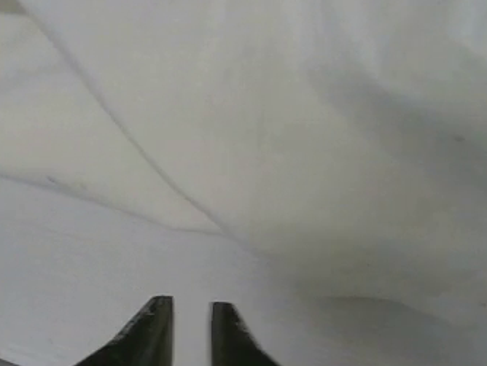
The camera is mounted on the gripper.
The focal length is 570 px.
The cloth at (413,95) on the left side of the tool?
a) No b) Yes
a
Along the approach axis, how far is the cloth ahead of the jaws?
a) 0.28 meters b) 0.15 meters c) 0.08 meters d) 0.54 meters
c
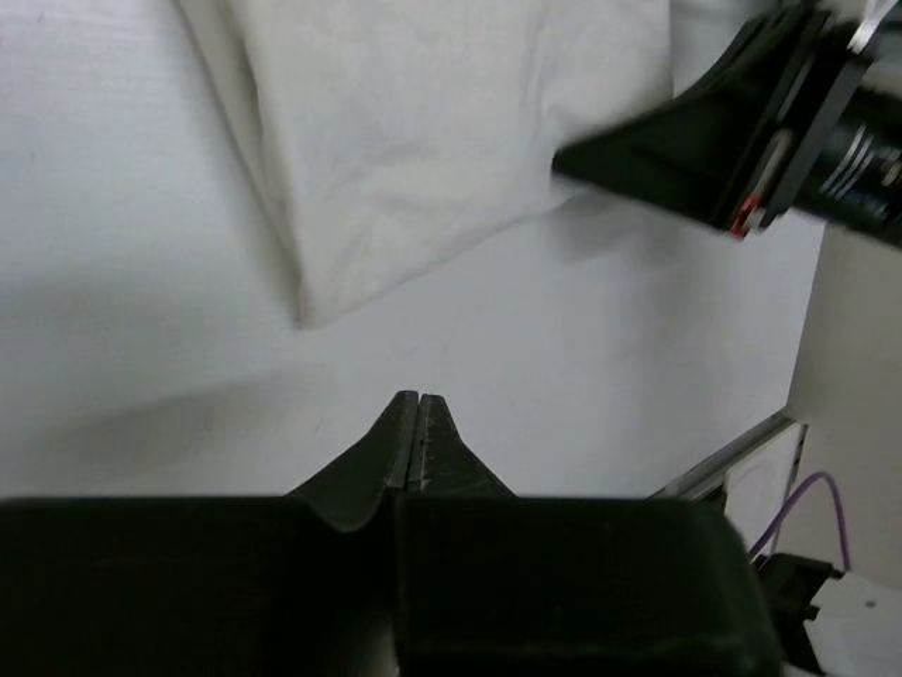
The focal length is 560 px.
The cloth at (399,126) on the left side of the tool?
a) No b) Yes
b
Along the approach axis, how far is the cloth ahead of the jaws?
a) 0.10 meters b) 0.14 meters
b
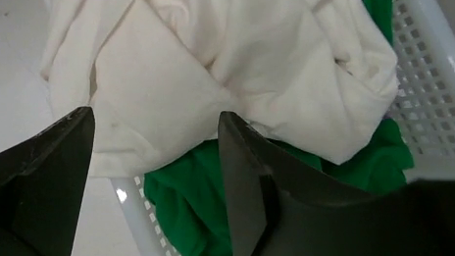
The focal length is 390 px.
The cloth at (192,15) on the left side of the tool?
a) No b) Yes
a
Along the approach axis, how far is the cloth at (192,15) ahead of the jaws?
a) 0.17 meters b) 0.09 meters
b
